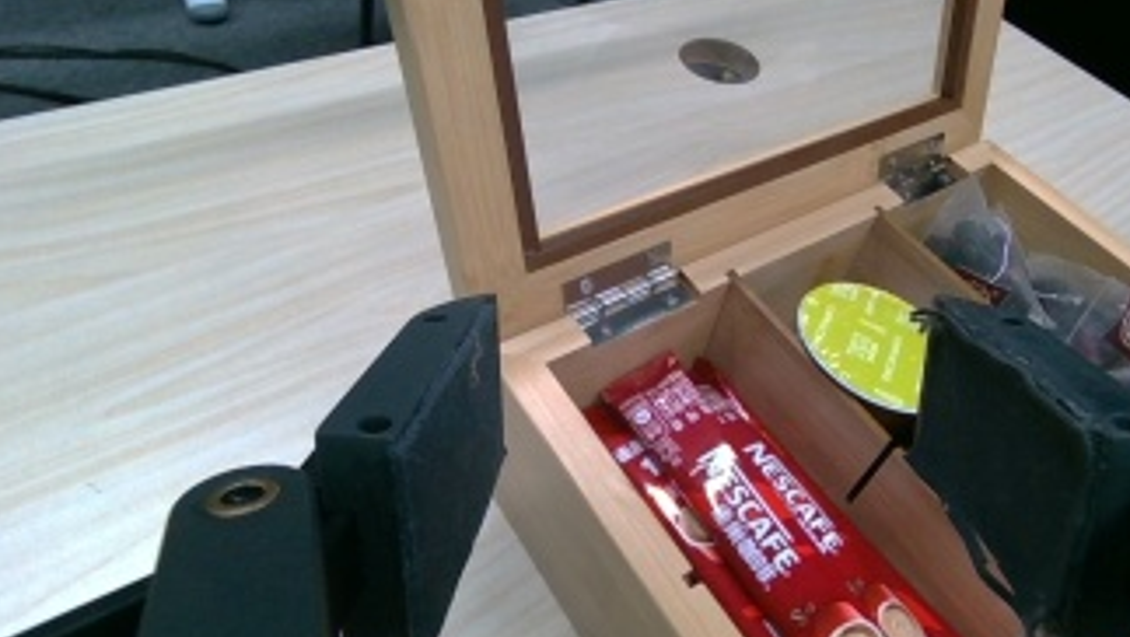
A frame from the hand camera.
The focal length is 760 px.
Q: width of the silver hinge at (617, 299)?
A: 1.9 centimetres.
